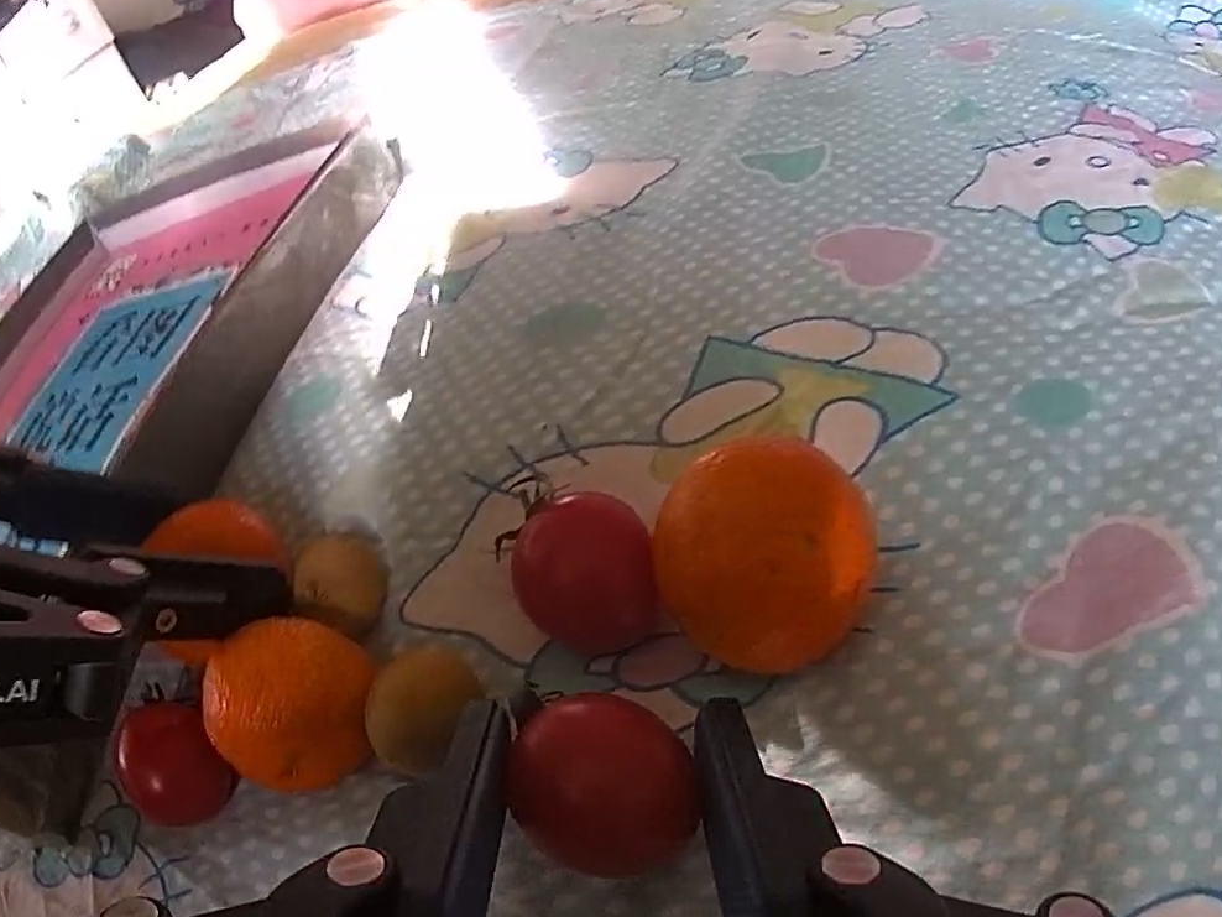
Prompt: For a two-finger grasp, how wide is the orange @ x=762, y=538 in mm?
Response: 42

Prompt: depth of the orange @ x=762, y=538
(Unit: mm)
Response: 126

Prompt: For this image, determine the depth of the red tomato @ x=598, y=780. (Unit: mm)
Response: 104

